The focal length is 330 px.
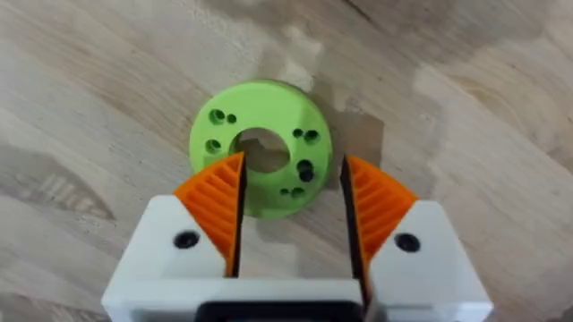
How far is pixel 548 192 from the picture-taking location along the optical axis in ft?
0.757

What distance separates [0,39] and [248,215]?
0.197 metres

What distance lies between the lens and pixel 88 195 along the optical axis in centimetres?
24.6

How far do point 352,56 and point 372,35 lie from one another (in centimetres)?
1.7

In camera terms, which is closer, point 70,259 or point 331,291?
point 331,291

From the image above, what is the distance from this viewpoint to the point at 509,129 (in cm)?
21.7

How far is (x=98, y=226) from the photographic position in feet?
0.839

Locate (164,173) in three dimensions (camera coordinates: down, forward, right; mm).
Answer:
(12, 237, -91)

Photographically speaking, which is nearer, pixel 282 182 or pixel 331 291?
pixel 331 291

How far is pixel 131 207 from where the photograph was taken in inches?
9.77

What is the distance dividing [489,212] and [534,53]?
0.111m

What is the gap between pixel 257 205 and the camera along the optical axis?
22.6cm

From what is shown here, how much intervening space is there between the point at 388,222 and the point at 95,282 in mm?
249

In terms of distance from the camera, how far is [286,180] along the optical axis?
21.4 cm

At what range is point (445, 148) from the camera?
0.732 feet

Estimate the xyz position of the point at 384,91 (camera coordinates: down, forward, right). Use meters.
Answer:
(-0.042, 0.212, 0.061)

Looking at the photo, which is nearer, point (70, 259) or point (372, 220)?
point (372, 220)

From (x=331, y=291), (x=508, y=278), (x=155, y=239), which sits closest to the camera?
(x=331, y=291)

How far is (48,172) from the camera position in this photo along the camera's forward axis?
0.793ft

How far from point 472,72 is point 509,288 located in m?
0.177

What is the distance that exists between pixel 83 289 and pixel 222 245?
0.204m

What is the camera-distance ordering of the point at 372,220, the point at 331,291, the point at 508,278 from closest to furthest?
the point at 331,291, the point at 372,220, the point at 508,278

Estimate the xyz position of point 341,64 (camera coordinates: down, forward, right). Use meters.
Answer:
(-0.058, 0.207, 0.032)
